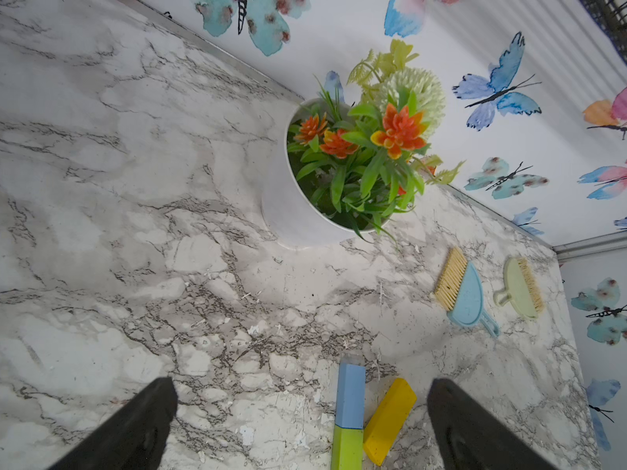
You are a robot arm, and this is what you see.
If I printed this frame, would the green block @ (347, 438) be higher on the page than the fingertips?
no

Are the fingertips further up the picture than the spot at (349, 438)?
yes

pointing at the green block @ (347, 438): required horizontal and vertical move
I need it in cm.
5.2 cm to the right, 22.2 cm down

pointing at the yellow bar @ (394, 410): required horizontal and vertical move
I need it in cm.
11.5 cm to the right, 23.1 cm down

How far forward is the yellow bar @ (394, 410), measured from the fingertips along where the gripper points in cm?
13.7 cm

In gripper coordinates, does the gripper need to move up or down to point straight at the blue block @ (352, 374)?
down

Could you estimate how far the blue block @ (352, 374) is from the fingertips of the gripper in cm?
24.2 cm

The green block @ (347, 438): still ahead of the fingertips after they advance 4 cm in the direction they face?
yes

